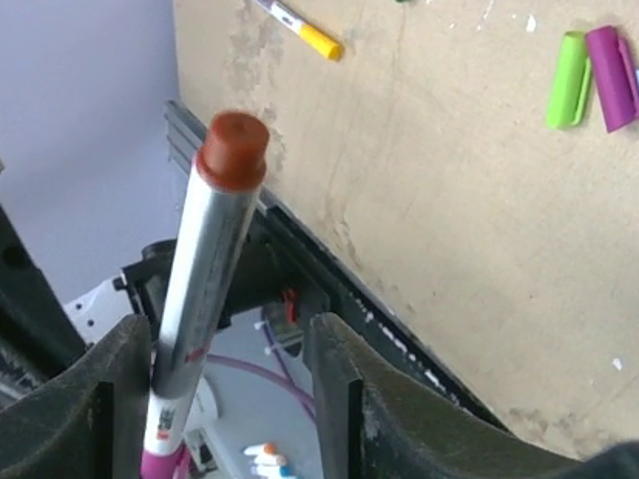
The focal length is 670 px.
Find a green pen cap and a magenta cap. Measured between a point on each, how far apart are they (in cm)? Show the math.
Green pen cap: pixel (568, 96), depth: about 28.7 cm
Magenta cap: pixel (608, 50), depth: about 26.4 cm
Offset across the image: about 1.4 cm
Depth offset = 28.7 - 26.4 = 2.3 cm
Distance = sqrt(offset across the image^2 + depth offset^2) = sqrt(1.4^2 + 2.3^2) = 2.7 cm
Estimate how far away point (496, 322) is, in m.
0.39
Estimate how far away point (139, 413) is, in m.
0.12
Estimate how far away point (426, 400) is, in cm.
9.4
